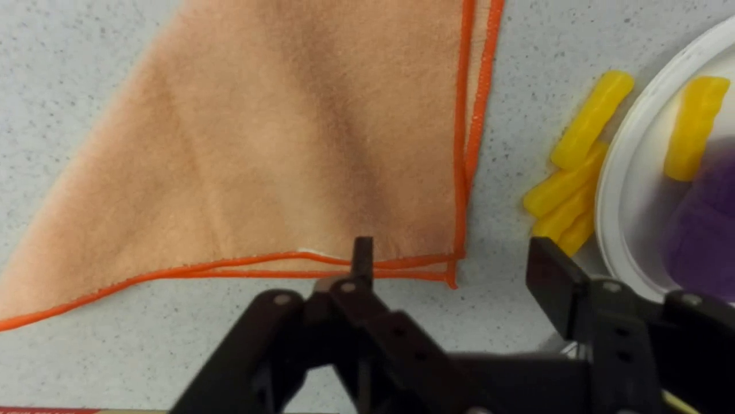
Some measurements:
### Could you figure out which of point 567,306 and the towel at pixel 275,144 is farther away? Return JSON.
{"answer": "towel at pixel 275,144"}

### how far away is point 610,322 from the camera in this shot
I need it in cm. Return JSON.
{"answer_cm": 9.8}

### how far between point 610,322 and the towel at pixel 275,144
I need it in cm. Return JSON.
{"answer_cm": 16.4}

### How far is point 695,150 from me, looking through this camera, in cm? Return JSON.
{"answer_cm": 21.7}

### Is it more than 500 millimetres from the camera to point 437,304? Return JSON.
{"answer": false}

